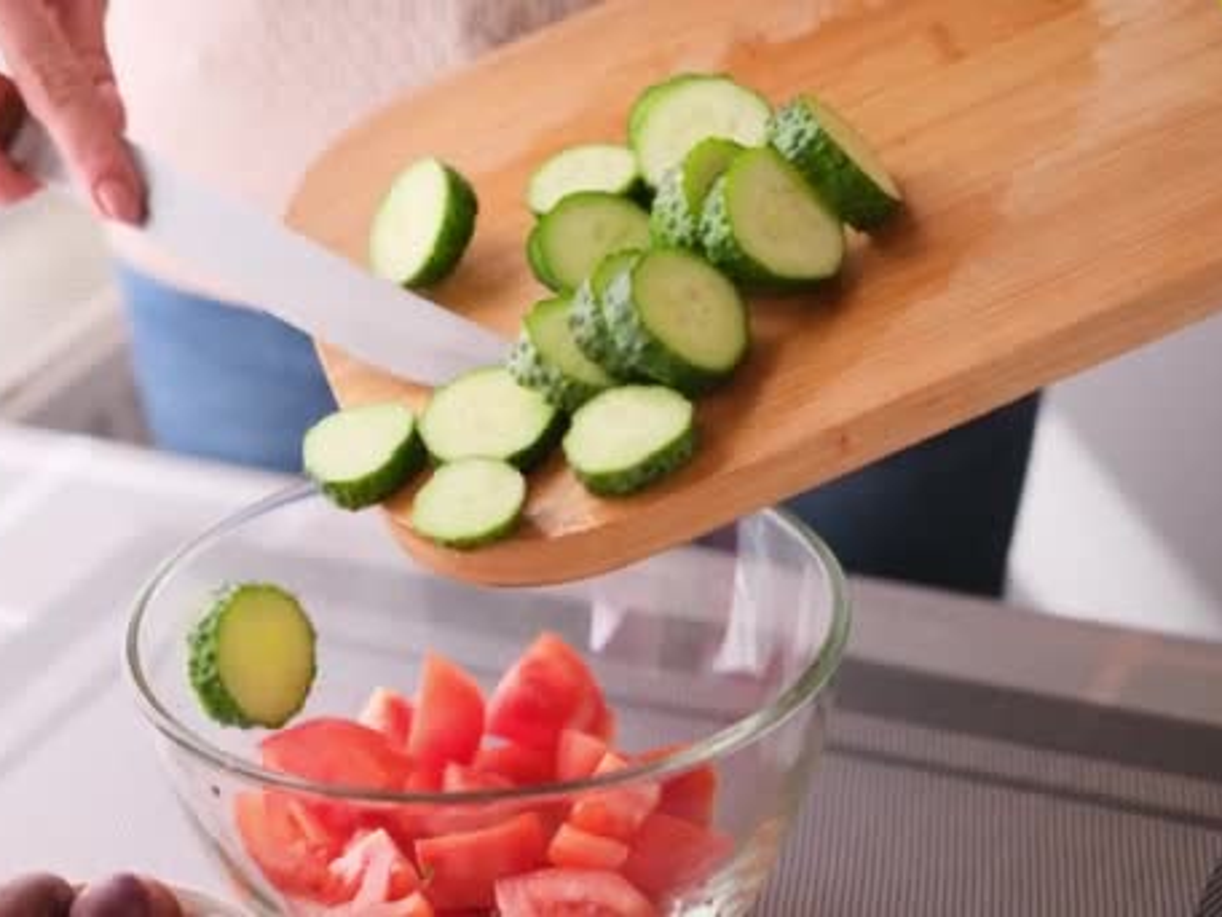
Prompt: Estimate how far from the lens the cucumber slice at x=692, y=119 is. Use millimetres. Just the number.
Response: 1030

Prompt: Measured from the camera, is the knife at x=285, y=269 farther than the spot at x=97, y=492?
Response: No

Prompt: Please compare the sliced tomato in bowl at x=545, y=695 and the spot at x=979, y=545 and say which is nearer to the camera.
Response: sliced tomato in bowl at x=545, y=695

